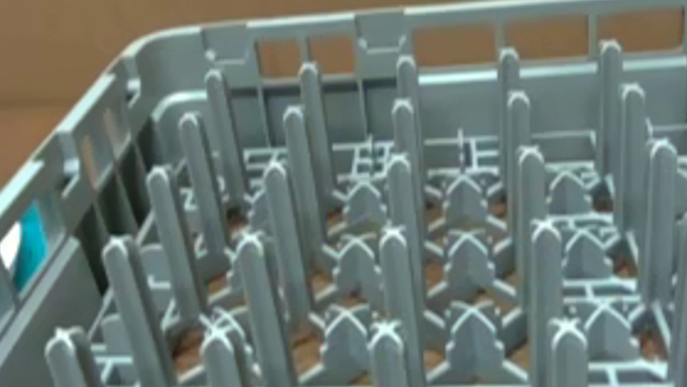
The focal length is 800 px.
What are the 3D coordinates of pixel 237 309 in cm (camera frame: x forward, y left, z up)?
(39.3, 5.2, -5.5)

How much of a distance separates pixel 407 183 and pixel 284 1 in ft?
0.879

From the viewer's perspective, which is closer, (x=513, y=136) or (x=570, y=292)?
(x=570, y=292)

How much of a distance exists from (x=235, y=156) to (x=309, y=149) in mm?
70

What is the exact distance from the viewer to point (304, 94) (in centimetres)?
47.7

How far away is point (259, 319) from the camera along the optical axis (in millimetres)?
316

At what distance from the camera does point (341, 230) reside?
0.442 m

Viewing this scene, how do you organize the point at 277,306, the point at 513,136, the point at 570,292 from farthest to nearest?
the point at 513,136, the point at 570,292, the point at 277,306

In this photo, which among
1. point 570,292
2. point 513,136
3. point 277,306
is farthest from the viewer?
point 513,136

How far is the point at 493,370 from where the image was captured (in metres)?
0.332

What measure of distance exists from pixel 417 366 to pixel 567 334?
0.103 metres

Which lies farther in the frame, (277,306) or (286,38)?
(286,38)

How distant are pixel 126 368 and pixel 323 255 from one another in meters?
0.112

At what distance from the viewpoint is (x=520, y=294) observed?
0.367 meters

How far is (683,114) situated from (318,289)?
9.39 inches

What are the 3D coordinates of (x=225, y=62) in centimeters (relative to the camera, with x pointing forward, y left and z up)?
(48.6, 7.3, 8.1)

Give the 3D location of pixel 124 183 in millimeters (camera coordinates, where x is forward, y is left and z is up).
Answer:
(431, 119, 6)

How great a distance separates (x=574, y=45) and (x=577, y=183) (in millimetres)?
107

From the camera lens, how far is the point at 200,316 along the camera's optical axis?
0.382 meters

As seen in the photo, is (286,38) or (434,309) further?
(286,38)

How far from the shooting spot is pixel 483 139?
48.5 cm

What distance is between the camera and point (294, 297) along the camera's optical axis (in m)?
0.379

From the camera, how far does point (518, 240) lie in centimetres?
37.9
